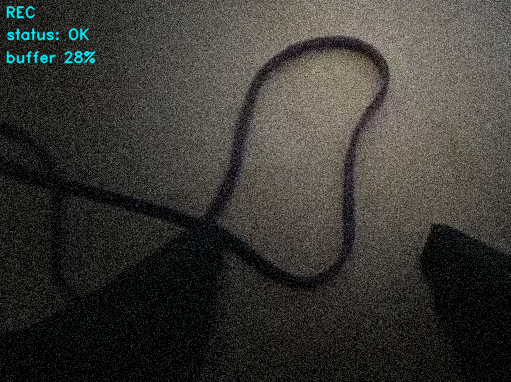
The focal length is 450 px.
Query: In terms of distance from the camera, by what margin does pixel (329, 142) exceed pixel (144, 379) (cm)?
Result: 3.8 cm
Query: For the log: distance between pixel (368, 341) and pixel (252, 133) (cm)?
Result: 5.3 cm
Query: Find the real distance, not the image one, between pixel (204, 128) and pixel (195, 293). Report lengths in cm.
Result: 4.0 cm
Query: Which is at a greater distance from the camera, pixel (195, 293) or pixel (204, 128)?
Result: pixel (204, 128)
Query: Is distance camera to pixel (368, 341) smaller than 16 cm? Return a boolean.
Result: true
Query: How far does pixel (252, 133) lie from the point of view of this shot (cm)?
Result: 10.6 cm
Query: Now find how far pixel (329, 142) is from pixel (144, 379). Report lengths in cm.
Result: 6.4 cm
